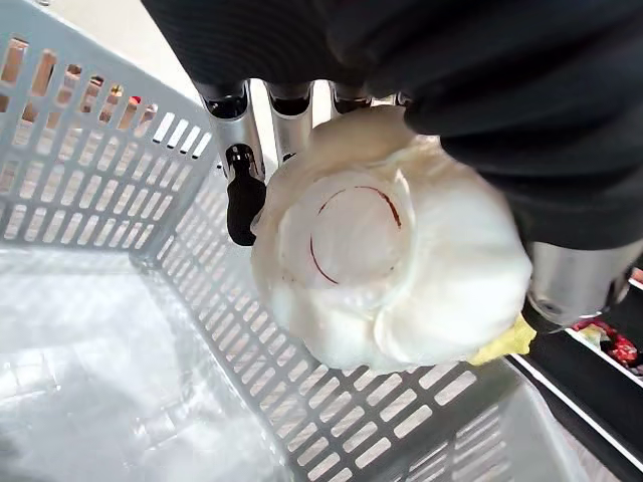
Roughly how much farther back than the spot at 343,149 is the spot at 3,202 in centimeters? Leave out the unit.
13.1
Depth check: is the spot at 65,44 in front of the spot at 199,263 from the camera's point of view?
Yes.
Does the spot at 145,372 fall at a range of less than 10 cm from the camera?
No.
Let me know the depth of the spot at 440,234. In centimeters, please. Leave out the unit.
7.4
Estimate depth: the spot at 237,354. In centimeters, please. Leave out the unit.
28.9
